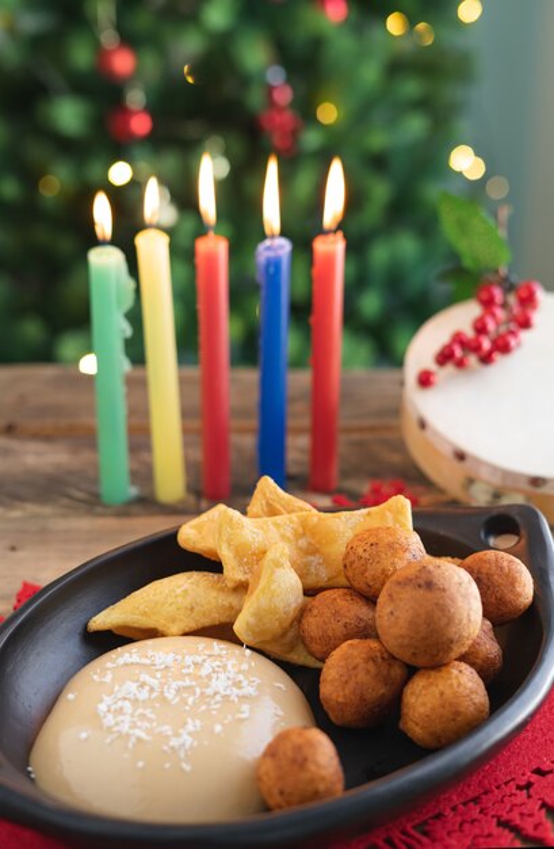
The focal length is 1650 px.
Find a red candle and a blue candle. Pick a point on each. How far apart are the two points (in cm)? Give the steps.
Red candle: at (214, 341), depth ~ 84.1 cm
Blue candle: at (272, 334), depth ~ 83.3 cm
Offset across the image ~ 3.0 cm
Depth offset = 84.1 - 83.3 = 0.8 cm
Total distance = sqrt(offset across the image**2 + depth offset**2) = sqrt(3.0**2 + 0.8**2) = 3.1 cm
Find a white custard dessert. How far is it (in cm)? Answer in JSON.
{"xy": [165, 731], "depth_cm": 61.7}
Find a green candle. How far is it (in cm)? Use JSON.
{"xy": [110, 356], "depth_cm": 83.3}
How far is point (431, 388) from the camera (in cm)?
86.1
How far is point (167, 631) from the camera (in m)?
0.678
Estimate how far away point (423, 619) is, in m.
0.617
